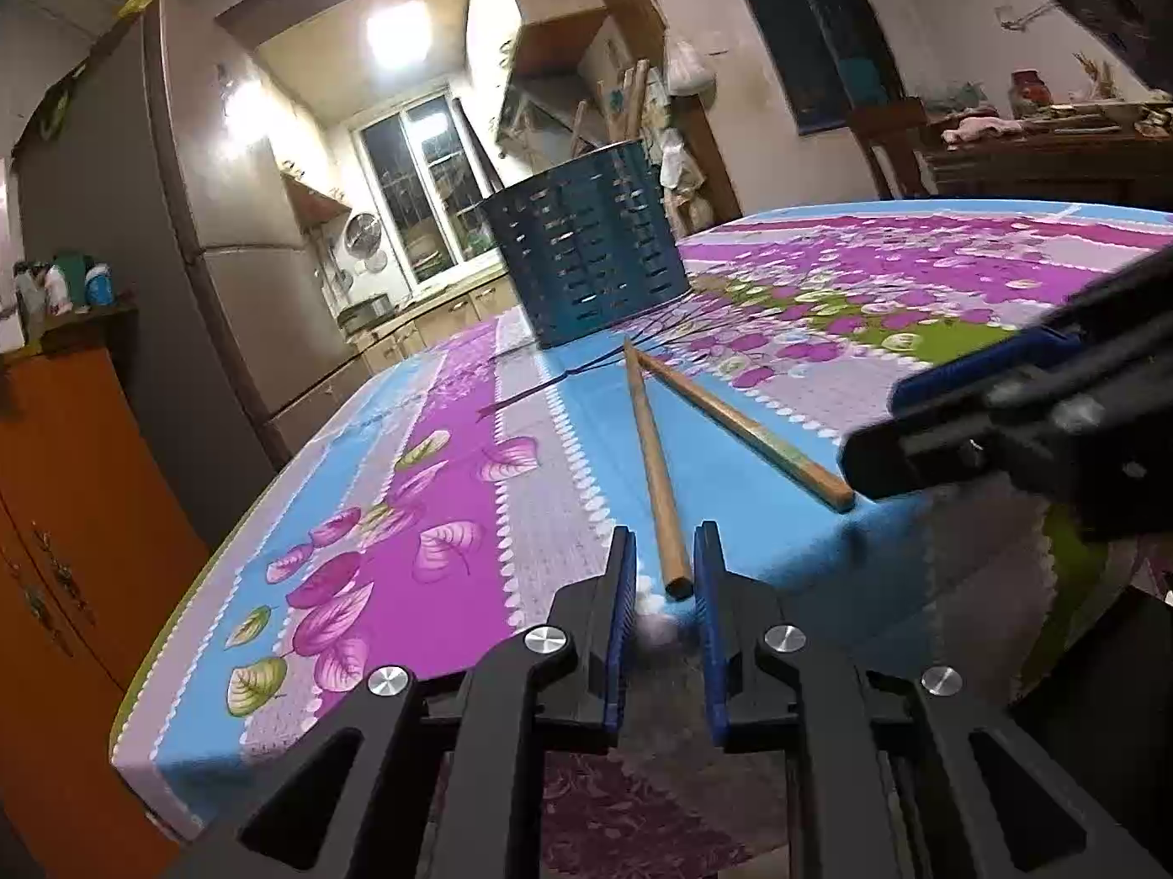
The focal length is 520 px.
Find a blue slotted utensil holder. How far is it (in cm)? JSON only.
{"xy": [588, 251], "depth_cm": 40.7}
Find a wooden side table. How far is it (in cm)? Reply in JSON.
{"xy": [1076, 160], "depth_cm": 66.9}
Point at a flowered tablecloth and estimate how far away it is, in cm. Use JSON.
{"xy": [395, 504], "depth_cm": 24.7}
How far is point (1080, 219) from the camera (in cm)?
28.1
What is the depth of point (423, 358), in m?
0.727
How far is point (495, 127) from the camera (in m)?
2.790
